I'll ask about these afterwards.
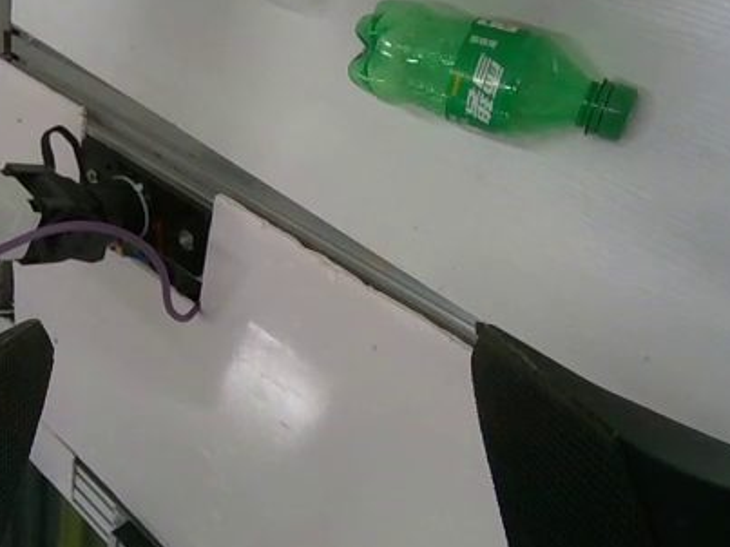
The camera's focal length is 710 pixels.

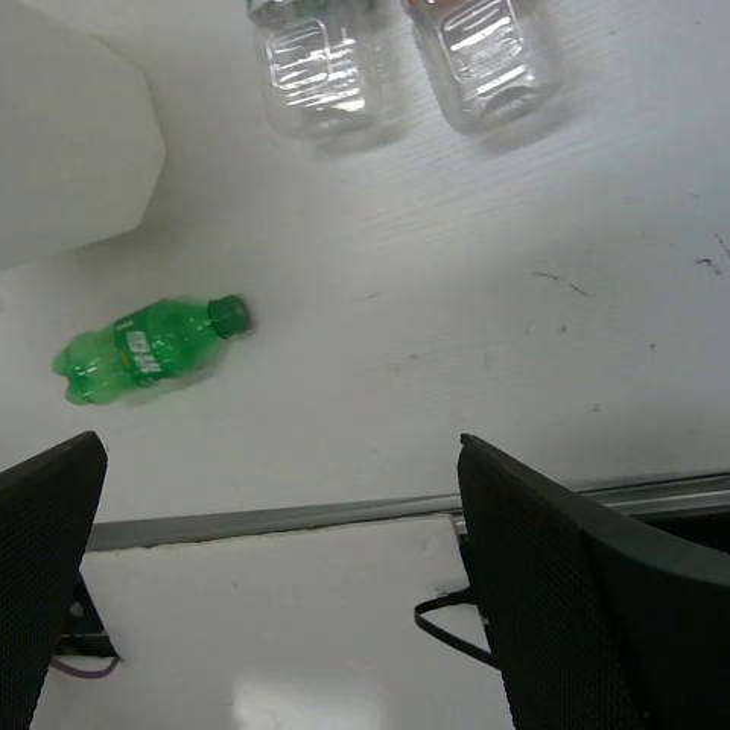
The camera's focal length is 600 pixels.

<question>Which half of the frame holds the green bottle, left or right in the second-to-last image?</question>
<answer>right</answer>
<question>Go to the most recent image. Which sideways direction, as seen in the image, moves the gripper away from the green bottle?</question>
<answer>right</answer>
